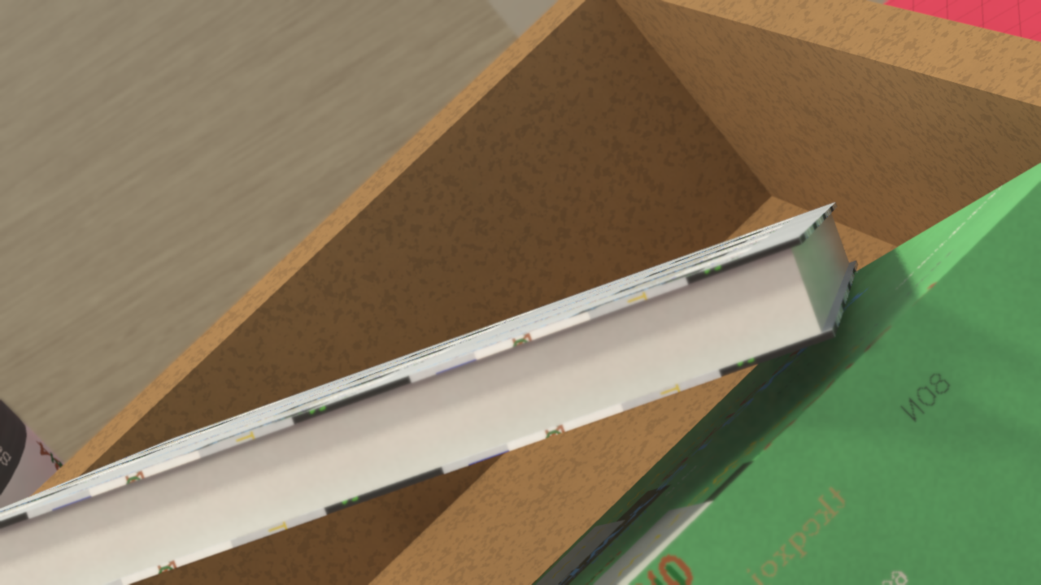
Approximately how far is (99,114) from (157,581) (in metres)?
3.857

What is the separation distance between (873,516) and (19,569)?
0.112 metres

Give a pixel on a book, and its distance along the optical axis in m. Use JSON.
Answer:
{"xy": [437, 409], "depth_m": 0.363}

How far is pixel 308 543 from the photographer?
2.244 feet

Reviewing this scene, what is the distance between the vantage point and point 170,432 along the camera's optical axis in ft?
2.183

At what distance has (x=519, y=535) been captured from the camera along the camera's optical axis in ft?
2.168

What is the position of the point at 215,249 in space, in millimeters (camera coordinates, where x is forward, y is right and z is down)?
(3638, -393, -56)

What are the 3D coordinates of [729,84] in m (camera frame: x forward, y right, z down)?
(0.657, 0.049, -0.049)

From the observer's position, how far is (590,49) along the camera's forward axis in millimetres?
683

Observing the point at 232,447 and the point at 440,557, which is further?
the point at 440,557

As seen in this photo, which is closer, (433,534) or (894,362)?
(894,362)

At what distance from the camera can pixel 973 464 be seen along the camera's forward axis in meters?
0.360

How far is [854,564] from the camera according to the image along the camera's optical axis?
358 mm

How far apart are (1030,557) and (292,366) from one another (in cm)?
33.6

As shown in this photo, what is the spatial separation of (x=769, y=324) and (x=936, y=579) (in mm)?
39

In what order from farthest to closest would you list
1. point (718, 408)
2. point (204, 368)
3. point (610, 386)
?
point (204, 368) > point (718, 408) > point (610, 386)

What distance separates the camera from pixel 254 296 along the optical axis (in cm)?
67.4

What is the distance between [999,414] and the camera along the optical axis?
0.361 meters
